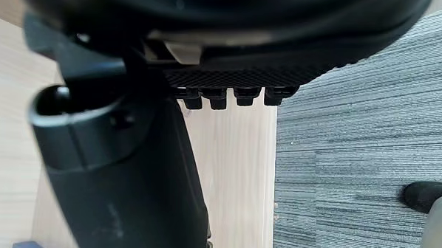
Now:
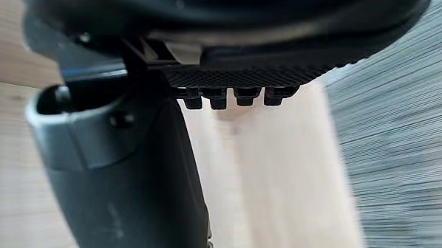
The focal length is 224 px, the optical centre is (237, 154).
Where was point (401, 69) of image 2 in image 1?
[347, 97]
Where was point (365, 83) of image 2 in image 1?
[315, 100]
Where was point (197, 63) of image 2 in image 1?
on the gripper
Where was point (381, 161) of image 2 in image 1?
[307, 175]
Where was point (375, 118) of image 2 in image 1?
[313, 134]
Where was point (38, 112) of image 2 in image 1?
on the gripper
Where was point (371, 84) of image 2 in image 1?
[319, 102]
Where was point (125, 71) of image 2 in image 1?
on the gripper
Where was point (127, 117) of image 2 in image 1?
on the gripper
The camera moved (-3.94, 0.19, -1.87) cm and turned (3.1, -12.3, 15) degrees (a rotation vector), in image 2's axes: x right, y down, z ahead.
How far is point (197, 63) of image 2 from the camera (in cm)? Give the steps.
Same point in image 1: it moves with the camera, so can't triangulate
Depth by eye ≈ 6.2 cm
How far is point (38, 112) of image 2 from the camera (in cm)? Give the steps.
Same point in image 1: it moves with the camera, so can't triangulate
Depth by eye ≈ 4.6 cm
